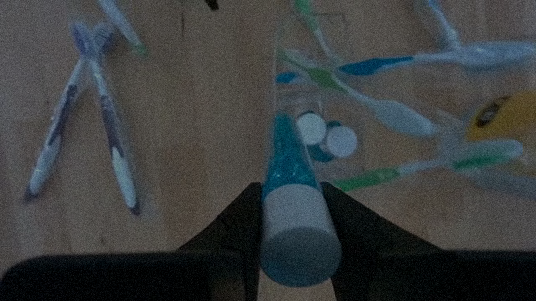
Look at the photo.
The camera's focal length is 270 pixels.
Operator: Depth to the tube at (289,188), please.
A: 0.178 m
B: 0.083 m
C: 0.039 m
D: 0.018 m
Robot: B
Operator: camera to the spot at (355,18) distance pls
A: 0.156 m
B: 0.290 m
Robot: B
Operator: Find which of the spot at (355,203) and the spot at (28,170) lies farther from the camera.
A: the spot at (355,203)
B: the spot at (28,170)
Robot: B
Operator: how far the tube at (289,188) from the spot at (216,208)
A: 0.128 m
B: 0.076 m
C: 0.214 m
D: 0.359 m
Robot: C
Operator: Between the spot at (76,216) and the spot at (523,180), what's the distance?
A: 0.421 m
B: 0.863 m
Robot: A
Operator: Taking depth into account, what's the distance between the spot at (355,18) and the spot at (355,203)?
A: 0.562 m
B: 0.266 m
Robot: B
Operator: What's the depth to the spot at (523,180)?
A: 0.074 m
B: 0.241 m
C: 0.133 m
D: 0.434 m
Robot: B
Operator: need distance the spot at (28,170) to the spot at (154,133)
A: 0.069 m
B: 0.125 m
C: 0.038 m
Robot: B
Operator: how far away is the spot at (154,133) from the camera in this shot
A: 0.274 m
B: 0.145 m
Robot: A
